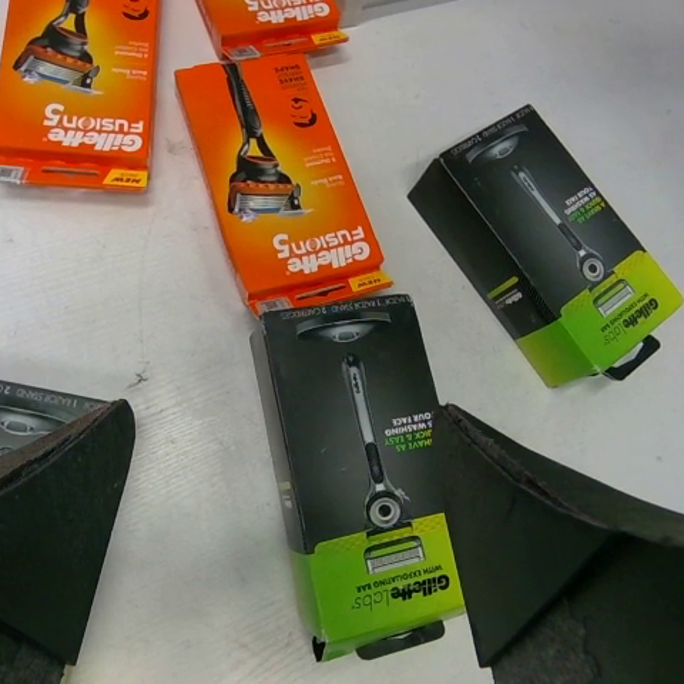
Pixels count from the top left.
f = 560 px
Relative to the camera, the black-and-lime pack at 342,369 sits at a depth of 33 cm.
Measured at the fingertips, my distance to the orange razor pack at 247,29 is 37 cm.
